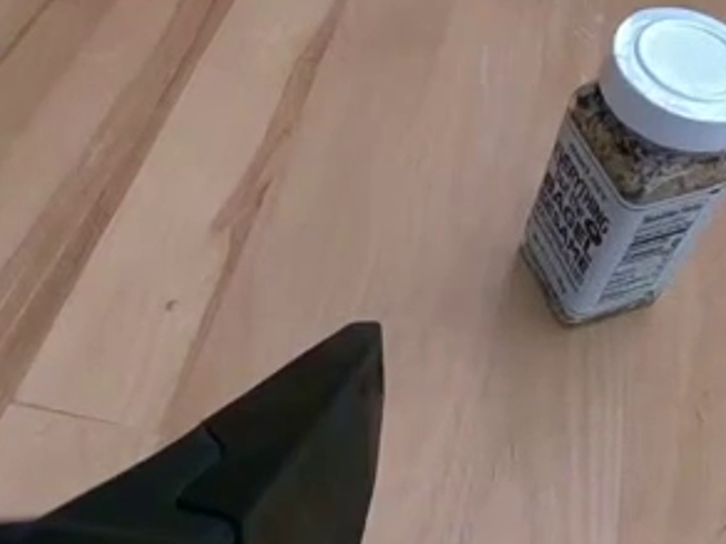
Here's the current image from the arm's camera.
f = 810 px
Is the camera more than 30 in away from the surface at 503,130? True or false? false
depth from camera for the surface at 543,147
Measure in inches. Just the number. 12.8
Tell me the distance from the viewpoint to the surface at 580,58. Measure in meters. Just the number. 0.356
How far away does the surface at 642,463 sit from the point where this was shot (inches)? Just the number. 10.0
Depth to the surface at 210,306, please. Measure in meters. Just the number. 0.279
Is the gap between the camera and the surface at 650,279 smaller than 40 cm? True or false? true
